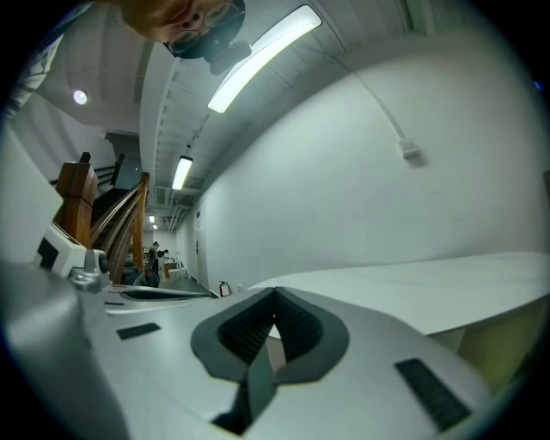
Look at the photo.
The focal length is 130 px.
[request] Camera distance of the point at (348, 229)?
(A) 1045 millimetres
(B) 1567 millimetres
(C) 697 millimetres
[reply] (C) 697 millimetres
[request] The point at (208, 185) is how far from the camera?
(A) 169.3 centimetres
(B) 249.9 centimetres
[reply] (B) 249.9 centimetres
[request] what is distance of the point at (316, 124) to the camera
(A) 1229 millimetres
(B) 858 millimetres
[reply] (B) 858 millimetres
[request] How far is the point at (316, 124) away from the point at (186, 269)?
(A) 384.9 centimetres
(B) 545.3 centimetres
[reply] (B) 545.3 centimetres
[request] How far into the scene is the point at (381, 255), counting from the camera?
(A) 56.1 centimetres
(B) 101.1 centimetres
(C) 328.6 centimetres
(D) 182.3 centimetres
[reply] (A) 56.1 centimetres
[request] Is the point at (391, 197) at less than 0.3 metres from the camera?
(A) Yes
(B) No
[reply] (B) No
